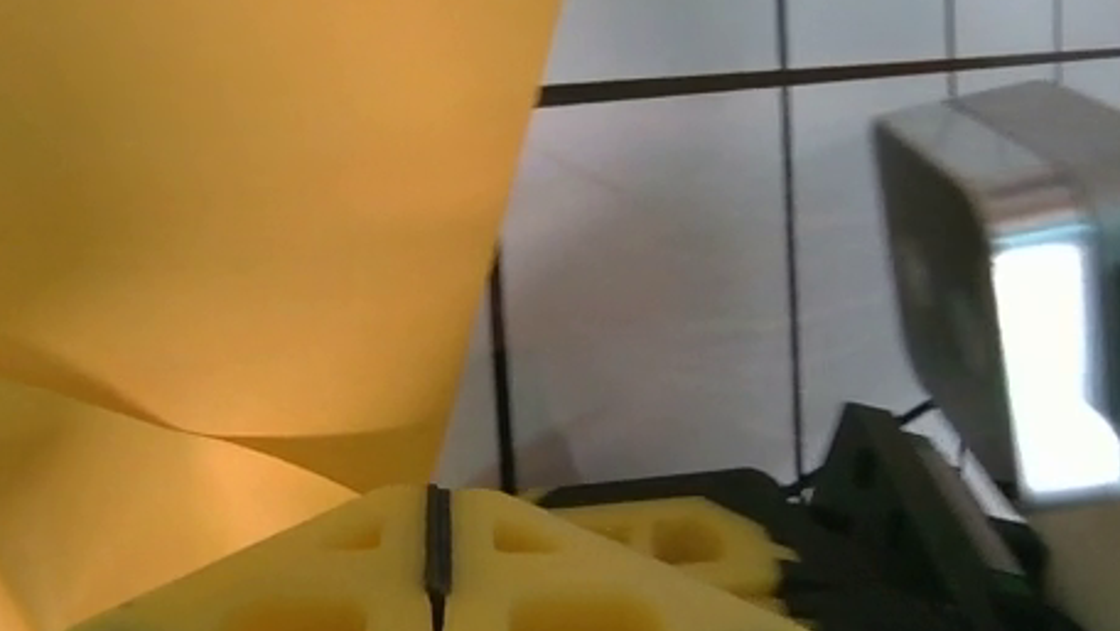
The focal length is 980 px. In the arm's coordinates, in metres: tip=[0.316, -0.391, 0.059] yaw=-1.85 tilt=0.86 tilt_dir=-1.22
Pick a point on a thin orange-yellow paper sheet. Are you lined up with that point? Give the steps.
Thin orange-yellow paper sheet: pixel (131, 298)
Spot straight below the gripper: (186, 437)
Error right in the image: about -0.008 m
Error up in the image: about 0.020 m
Image right, in the arm's axes = (cos(yaw), sin(yaw)) = (cos(-1.85), sin(-1.85)) = (-0.276, -0.961)
Image up, in the arm's axes = (-sin(yaw), cos(yaw)) = (0.961, -0.276)
Move = error right * image right + error up * image up = -0.008 * (-0.276, -0.961) + 0.020 * (0.961, -0.276) = (0.021, 0.002) m
Target = tip + move = (0.316, -0.391) + (0.021, 0.002) = (0.337, -0.389) m
Length of the move = sqrt(0.021^2 + 0.002^2) = 0.021 m
Lined up (within 0.02 m)? 0.021 >= 0.02, so no
